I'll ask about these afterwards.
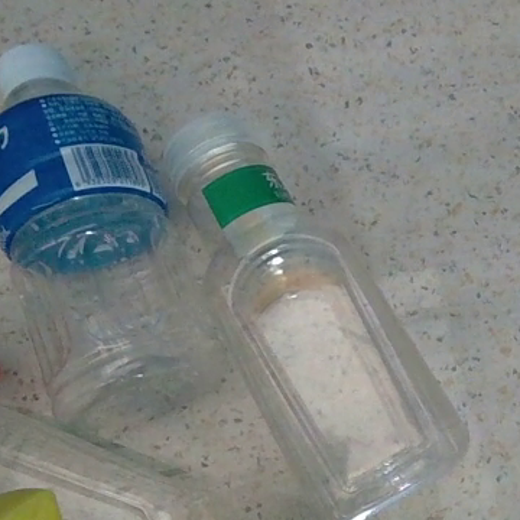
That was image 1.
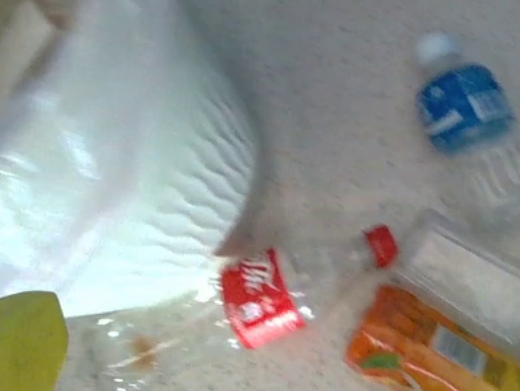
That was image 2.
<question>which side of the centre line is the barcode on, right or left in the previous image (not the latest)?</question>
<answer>left</answer>
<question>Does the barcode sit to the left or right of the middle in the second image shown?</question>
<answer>right</answer>
